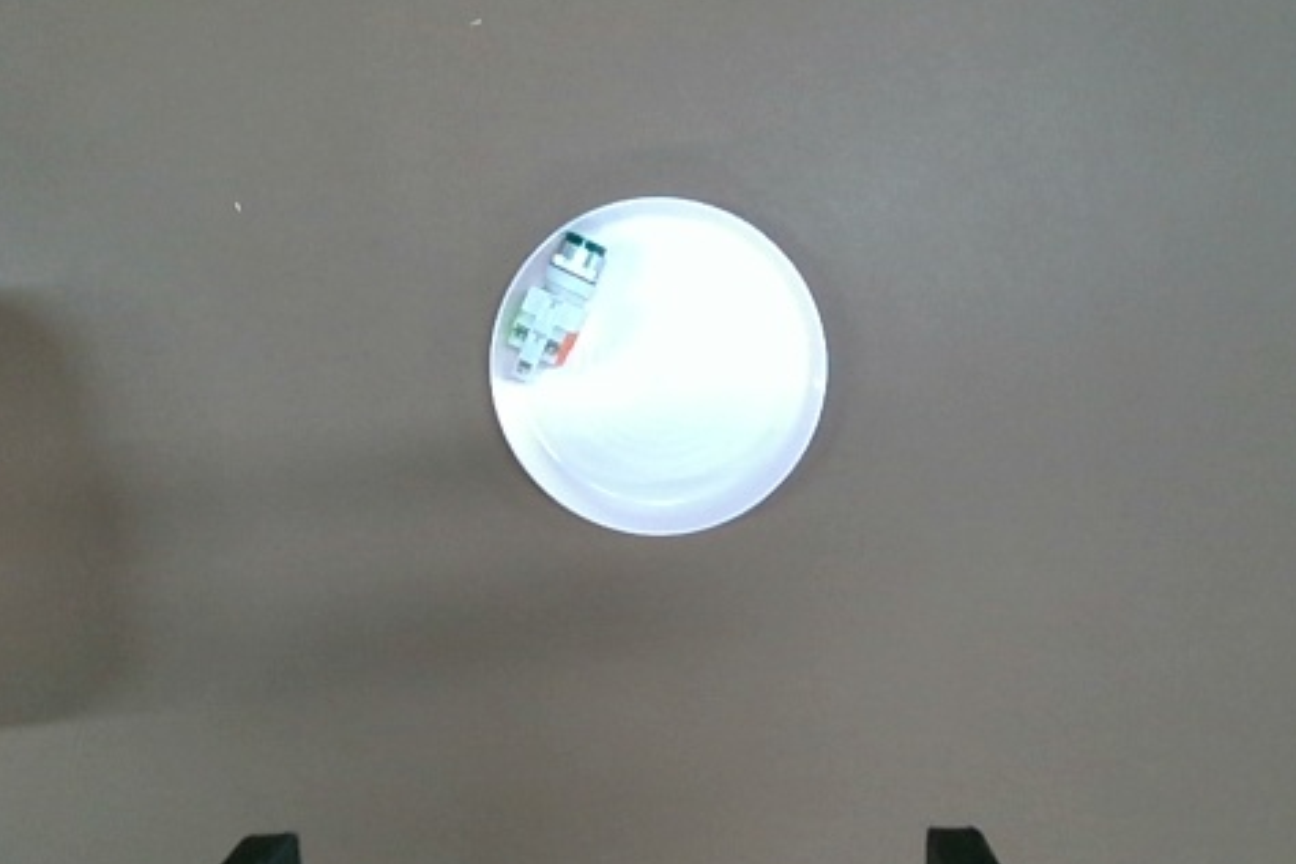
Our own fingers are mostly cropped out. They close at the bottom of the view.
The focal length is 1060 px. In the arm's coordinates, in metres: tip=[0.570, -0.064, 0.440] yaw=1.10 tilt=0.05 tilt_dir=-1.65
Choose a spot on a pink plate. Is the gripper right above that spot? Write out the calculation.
Pink plate: pixel (679, 392)
Going straight down, the gripper lands at: (692, 467)
Gap right in the picture ≈ -0.006 m
Gap up in the picture ≈ 0.043 m
Picture right, in the arm's axes = (cos(yaw), sin(yaw)) = (cos(1.10), sin(1.10)) = (0.454, 0.891)
Picture up, in the arm's axes = (-sin(yaw), cos(yaw)) = (-0.891, 0.454)
Move = gap right × picture right + gap up × picture up = -0.006 × (0.454, 0.891) + 0.043 × (-0.891, 0.454) = (-0.041, 0.014) m
Target = tip + move = (0.570, -0.064) + (-0.041, 0.014) = (0.529, -0.050) m
Length of the move = √((-0.041)² + 0.014²) = 0.043 m
Lined up (within 0.02 m)? 0.043 ≥ 0.02, so no
